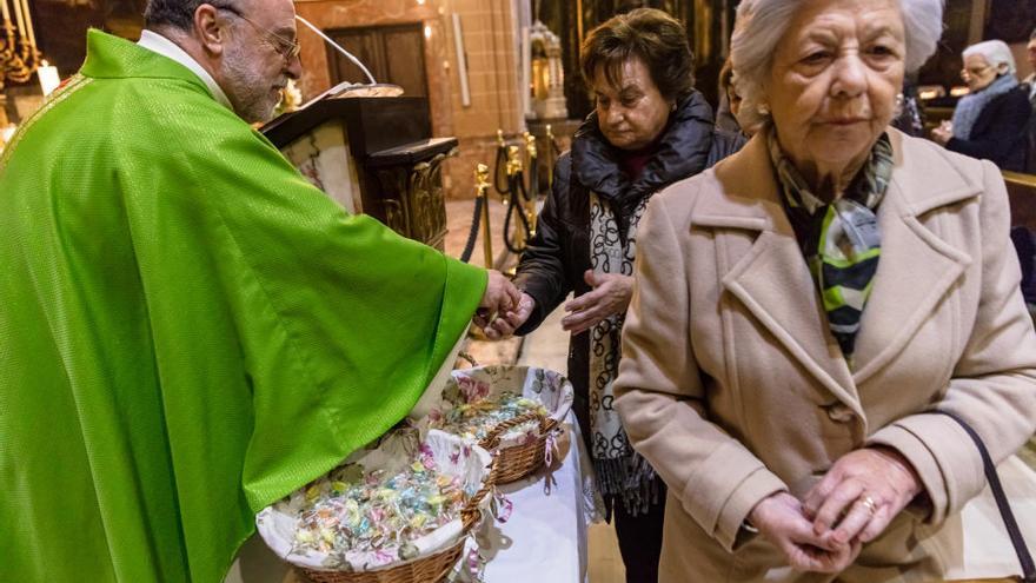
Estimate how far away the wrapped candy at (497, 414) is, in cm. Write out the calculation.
Edges: (436, 427), (545, 407)
Actual size ≈ 30.0 cm
Apparent size = √((545 − 436)² + (427 − 407)²) = 111 px
Focal length ≈ 680 px
Distance = focal length × actual size ÷ apparent size = 680 × 30.0 ÷ 111 = 183.8 cm
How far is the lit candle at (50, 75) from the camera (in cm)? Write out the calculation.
Edges: (42, 59), (52, 92)
Actual size ≈ 27.0 cm
Apparent size = √((52 − 42)² + (92 − 59)²) = 34 px
Distance = focal length × actual size ÷ apparent size = 680 × 27.0 ÷ 34 = 540.0 cm
